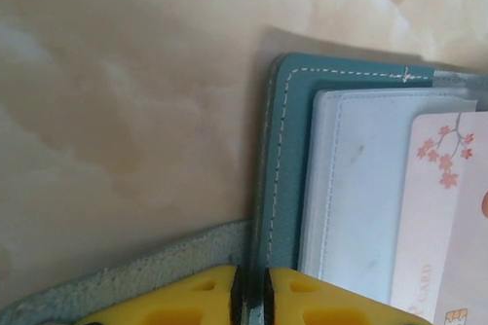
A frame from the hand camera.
Along the approach direction, how far must the gripper still advance to reach the sleeve at pixel 355,181 in millimetres? A rough figure will do. around 14 mm
Is the pink card at pixel 476,210 to the gripper's left or to its right? right
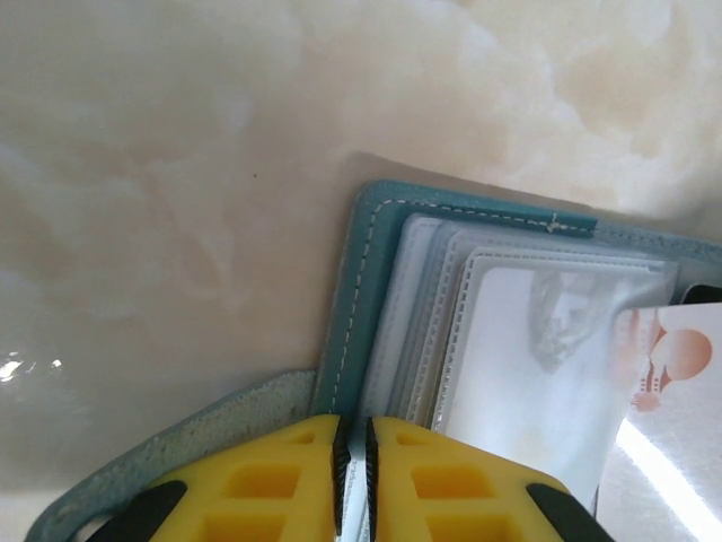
Along the approach direction, how far must the gripper still advance to reach the white card at pixel 667,378 in millimetres? A rough figure will do. around 11 mm
Is the white card at pixel 667,378 to the gripper's left or to its right? right
